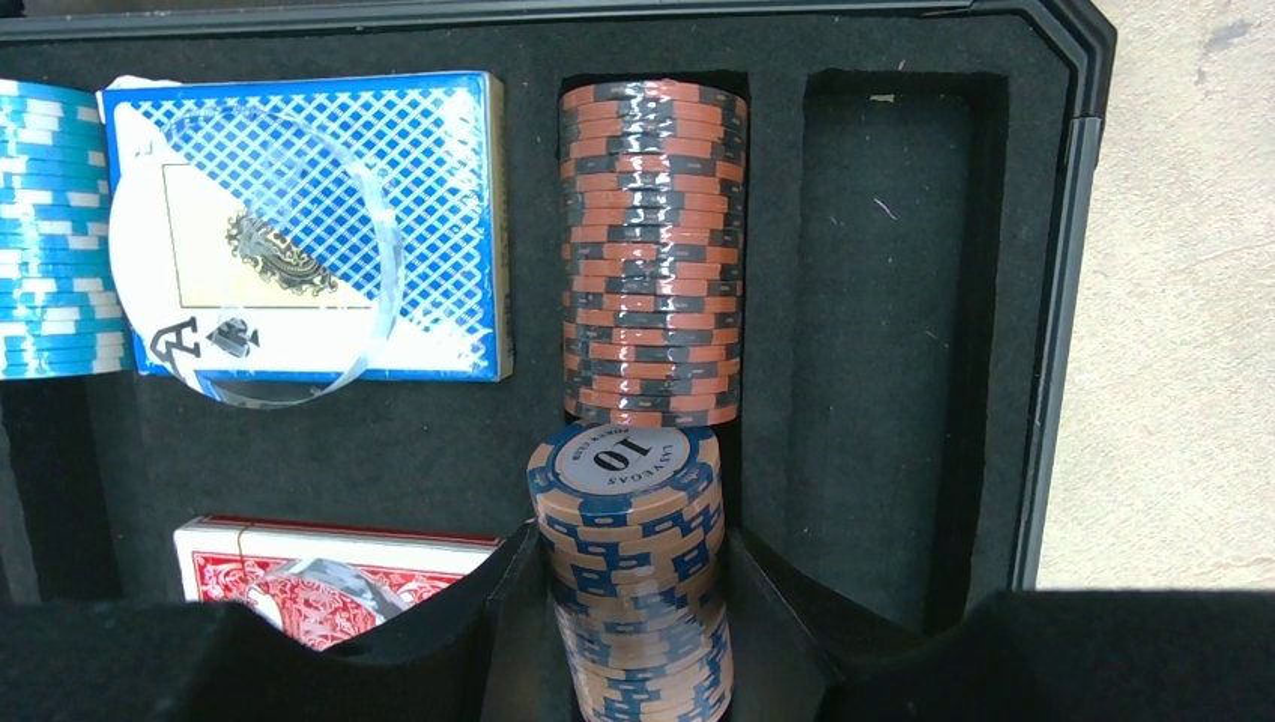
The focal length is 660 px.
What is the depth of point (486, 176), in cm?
13.7
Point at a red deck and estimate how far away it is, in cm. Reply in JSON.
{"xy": [325, 581], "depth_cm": 15.9}
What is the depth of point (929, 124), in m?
0.15
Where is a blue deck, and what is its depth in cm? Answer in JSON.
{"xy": [307, 227], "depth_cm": 14.0}
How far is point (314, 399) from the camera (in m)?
0.16
